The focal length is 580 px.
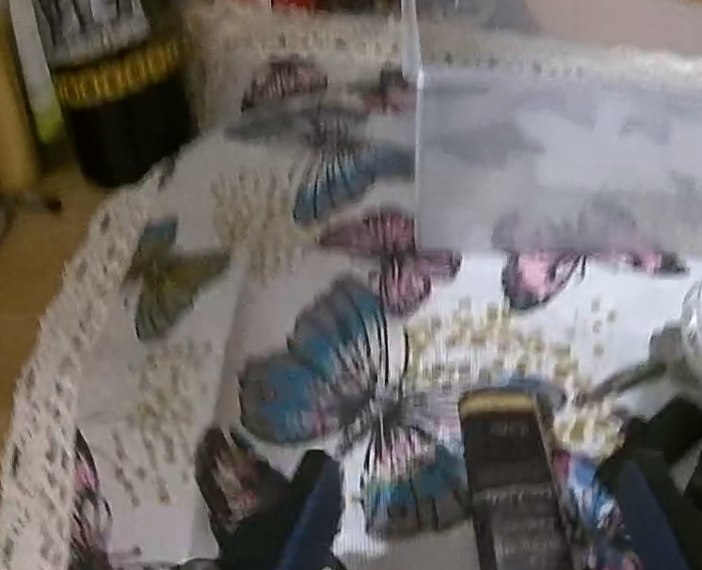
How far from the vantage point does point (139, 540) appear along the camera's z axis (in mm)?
134

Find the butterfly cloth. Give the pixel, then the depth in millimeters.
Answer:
[332,310], 195 millimeters

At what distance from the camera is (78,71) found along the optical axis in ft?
0.760

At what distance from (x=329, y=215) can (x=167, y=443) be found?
0.116 m

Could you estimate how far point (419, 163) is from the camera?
0.187 meters

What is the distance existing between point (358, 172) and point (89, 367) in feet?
0.452

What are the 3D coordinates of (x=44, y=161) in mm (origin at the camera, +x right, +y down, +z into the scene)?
(-181, -71, 297)

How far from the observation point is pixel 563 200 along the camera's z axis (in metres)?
0.193

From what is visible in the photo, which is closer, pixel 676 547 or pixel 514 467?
pixel 676 547

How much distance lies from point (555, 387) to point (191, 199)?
0.566ft

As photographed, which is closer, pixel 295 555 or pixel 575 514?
pixel 295 555

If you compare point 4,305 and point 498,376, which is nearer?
point 498,376

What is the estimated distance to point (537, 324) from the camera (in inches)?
7.35

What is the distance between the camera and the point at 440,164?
0.186 metres

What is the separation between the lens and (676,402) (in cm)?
15.6

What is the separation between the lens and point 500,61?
1.088 feet

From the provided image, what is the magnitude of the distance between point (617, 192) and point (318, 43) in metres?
0.195

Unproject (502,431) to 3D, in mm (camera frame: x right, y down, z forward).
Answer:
(42, 41, 155)

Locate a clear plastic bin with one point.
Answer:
(652, 160)
